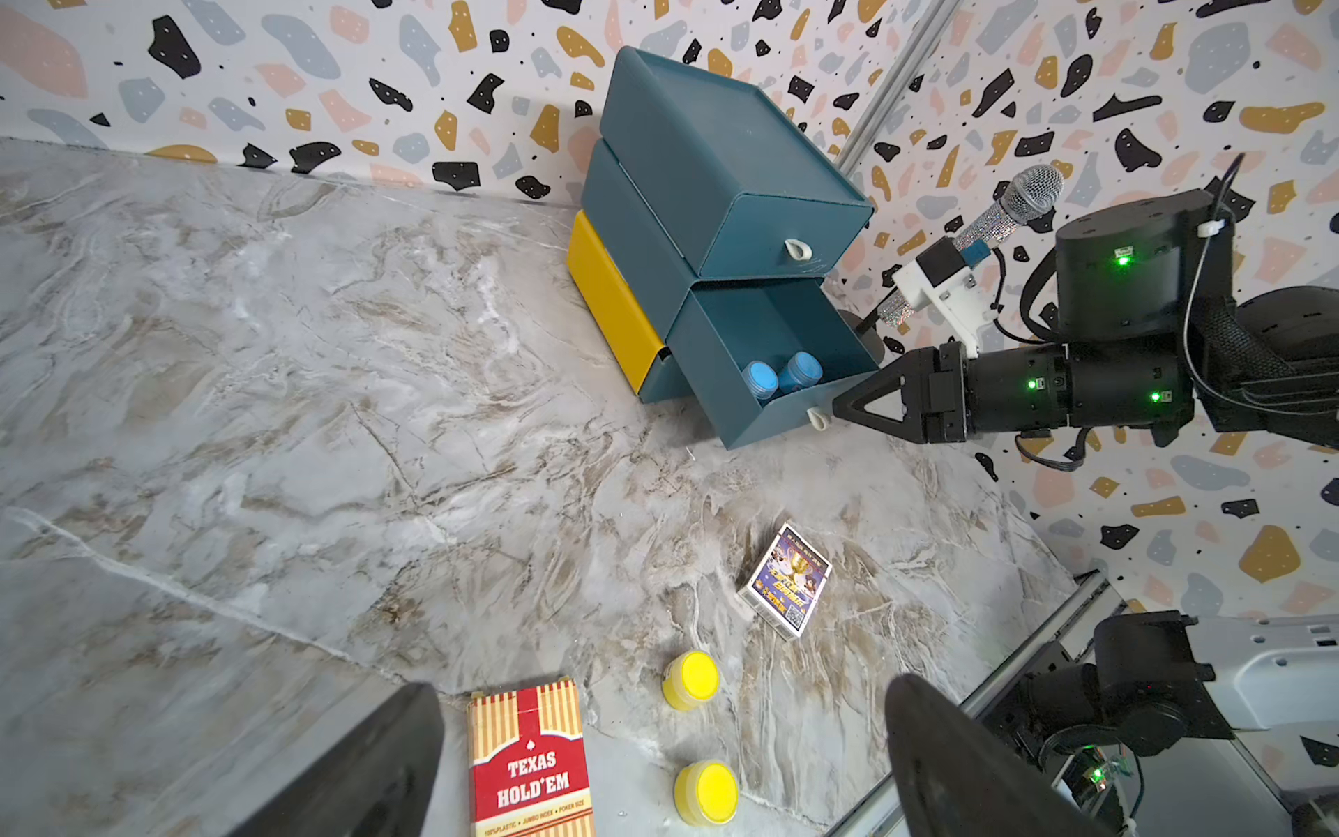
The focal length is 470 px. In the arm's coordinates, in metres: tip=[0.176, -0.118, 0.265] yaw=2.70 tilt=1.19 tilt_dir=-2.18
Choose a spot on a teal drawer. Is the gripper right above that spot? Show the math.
Teal drawer: at (741, 187)
Spot straight below the gripper: (501, 795)
Error right in the image ≈ 0.072 m
Error up in the image ≈ 0.320 m
Image right, in the arm's axes = (cos(yaw), sin(yaw)) = (cos(2.70), sin(2.70)) = (-0.904, 0.427)
Image up, in the arm's axes = (-sin(yaw), cos(yaw)) = (-0.427, -0.904)
Move = error right × image right + error up × image up = 0.072 × (-0.904, 0.427) + 0.320 × (-0.427, -0.904) = (-0.202, -0.259) m
New position = tip + move = (0.176, -0.118) + (-0.202, -0.259) = (-0.026, -0.377) m
Length of the move = √((-0.202)² + (-0.259)²) = 0.328 m
Lined up (within 0.02 m)? 0.328 ≥ 0.02, so no
